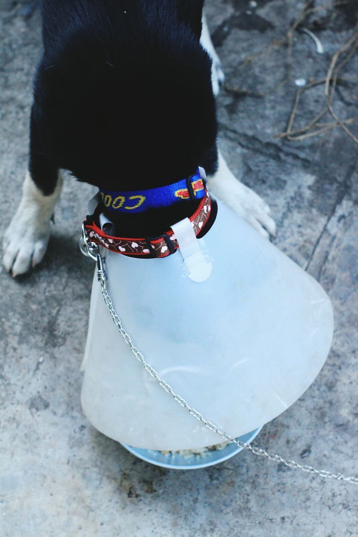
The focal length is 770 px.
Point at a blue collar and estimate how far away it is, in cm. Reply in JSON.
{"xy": [155, 195], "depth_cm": 71.2}
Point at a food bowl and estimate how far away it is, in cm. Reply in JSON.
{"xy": [191, 459], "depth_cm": 87.4}
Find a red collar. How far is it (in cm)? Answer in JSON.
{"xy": [149, 243], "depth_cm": 72.0}
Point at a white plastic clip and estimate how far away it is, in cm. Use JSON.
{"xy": [192, 252], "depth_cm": 73.7}
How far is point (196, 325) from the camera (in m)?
0.75
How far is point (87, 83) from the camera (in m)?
0.66
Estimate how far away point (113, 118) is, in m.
0.66
